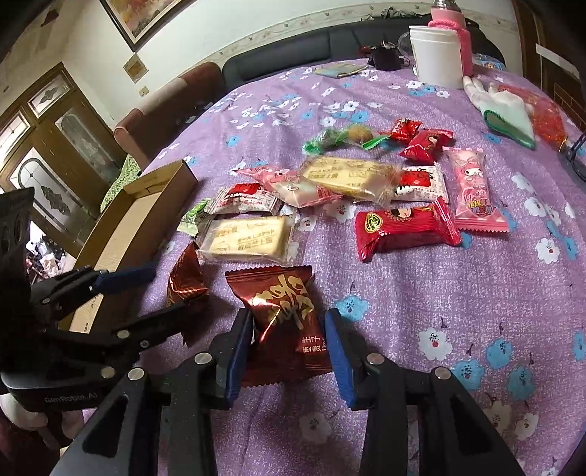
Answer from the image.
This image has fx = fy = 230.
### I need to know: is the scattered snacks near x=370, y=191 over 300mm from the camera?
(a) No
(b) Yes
a

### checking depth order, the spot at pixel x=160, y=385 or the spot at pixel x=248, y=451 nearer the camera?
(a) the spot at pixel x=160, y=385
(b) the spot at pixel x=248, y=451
a

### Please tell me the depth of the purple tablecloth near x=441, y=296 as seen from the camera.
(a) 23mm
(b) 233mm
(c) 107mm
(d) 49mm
c

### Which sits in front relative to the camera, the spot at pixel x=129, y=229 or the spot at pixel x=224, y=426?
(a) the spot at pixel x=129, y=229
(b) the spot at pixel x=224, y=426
b

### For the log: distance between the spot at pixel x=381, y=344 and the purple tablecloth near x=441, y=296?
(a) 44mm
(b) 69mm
a

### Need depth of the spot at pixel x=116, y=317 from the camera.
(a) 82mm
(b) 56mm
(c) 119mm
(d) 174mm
d

